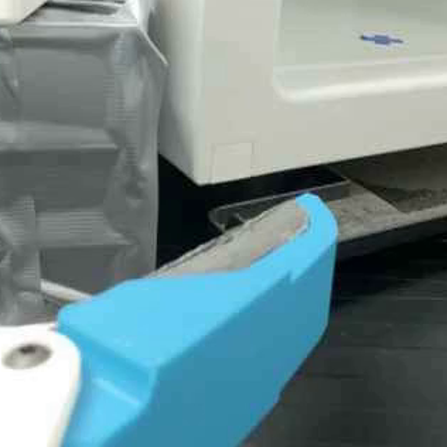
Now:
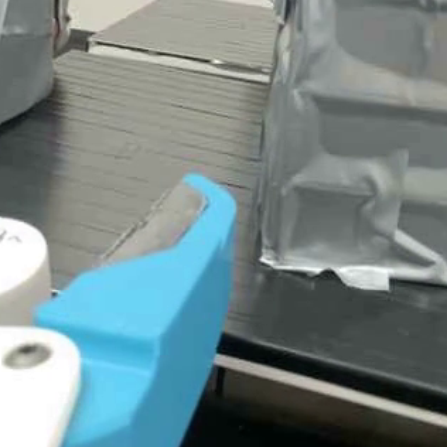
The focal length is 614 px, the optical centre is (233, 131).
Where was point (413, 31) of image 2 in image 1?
out of view
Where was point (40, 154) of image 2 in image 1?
out of view
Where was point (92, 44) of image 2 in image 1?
out of view
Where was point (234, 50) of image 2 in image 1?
out of view
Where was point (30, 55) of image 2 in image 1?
out of view
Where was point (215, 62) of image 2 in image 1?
out of view
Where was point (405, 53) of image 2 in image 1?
out of view
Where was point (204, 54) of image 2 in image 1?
out of view
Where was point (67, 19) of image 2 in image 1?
out of view
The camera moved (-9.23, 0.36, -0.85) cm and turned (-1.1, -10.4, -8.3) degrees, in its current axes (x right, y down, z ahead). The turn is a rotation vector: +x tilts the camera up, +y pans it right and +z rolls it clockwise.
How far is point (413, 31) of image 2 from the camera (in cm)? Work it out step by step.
Match in image 1: out of view, so can't triangulate
Estimated depth ≈ 20.2 cm
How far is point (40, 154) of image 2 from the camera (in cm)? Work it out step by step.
Match in image 1: out of view, so can't triangulate
Estimated depth ≈ 30.3 cm
